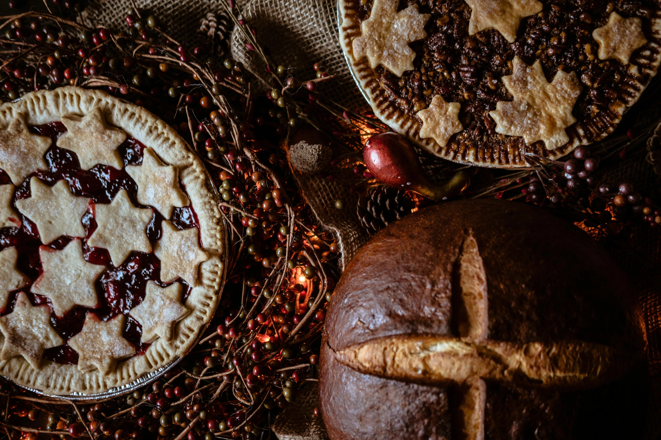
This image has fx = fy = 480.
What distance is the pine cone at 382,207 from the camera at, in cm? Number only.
39.4
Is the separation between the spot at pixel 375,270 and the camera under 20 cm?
no
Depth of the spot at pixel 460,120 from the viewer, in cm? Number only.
37.5
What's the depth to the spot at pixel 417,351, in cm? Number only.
30.7
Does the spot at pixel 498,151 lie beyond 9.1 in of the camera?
yes
